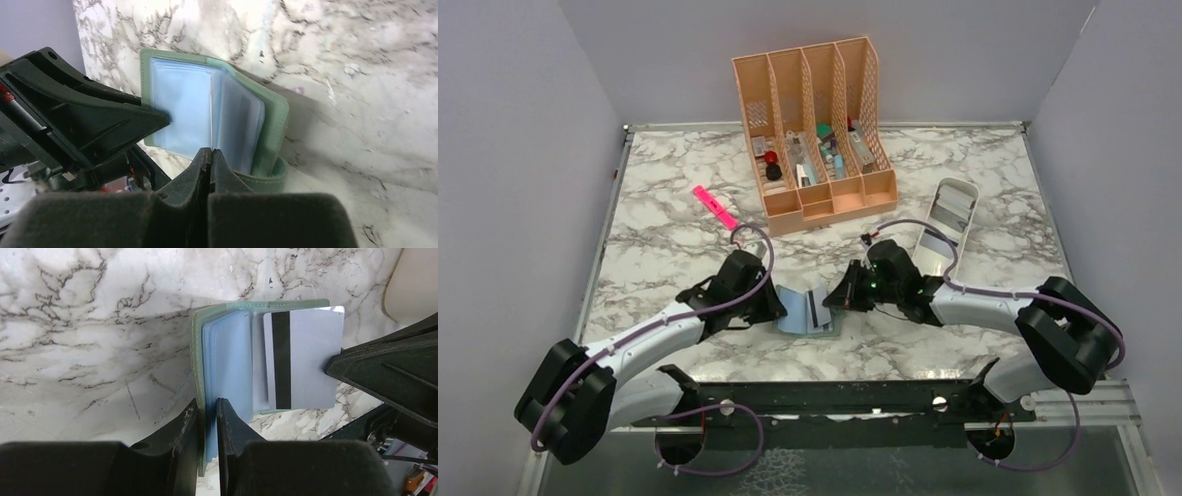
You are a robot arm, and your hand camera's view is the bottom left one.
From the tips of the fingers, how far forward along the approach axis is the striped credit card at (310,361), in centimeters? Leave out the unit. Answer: 3.4
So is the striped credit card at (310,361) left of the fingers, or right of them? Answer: right
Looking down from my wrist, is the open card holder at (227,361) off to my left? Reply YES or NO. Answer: NO
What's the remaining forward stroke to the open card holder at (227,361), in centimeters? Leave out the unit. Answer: 2.0
